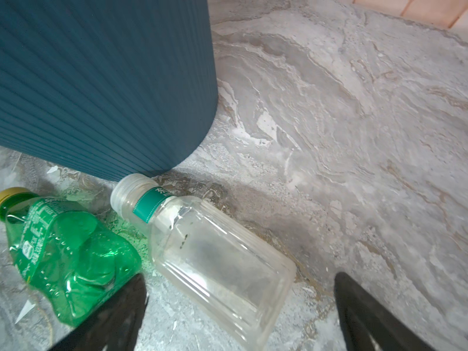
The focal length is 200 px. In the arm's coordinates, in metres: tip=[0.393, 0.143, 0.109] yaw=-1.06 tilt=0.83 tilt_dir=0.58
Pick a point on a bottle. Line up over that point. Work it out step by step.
Bottle: pixel (72, 259)
Spot straight below the gripper: (241, 275)
Offset right in the image ≈ -0.122 m
Offset up in the image ≈ 0.009 m
Image right, in the arm's axes = (cos(yaw), sin(yaw)) = (cos(-1.06), sin(-1.06)) = (0.489, -0.872)
Image up, in the arm's axes = (-sin(yaw), cos(yaw)) = (0.872, 0.489)
Move = offset right * image right + offset up * image up = -0.122 * (0.489, -0.872) + 0.009 * (0.872, 0.489) = (-0.052, 0.111) m
Goal = tip + move = (0.393, 0.143) + (-0.052, 0.111) = (0.341, 0.254) m
Length of the move = sqrt((-0.052)^2 + 0.111^2) = 0.123 m
Lined up to begin with (within 0.02 m)? 0.123 >= 0.02, so no
